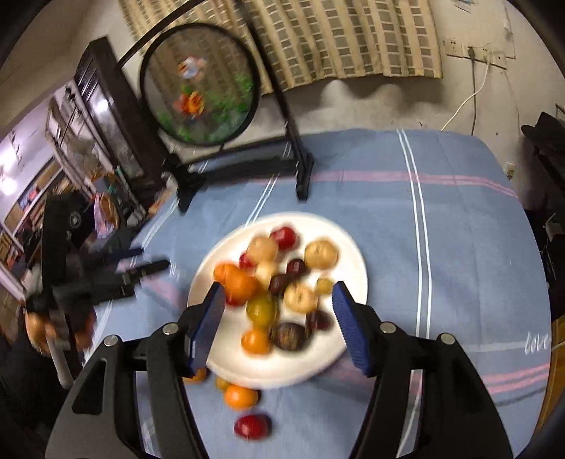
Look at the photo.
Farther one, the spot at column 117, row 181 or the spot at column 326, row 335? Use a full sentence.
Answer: Of the spot at column 117, row 181 and the spot at column 326, row 335, the one sitting further away is the spot at column 117, row 181.
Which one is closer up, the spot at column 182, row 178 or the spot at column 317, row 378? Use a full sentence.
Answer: Of the spot at column 317, row 378 and the spot at column 182, row 178, the one nearer the lens is the spot at column 317, row 378.
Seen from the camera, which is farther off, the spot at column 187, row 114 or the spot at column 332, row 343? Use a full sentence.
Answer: Between the spot at column 187, row 114 and the spot at column 332, row 343, the greater distance from the camera belongs to the spot at column 187, row 114.
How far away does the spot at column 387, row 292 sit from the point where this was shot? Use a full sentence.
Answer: Measured from the camera, the spot at column 387, row 292 is 23.9 cm away.
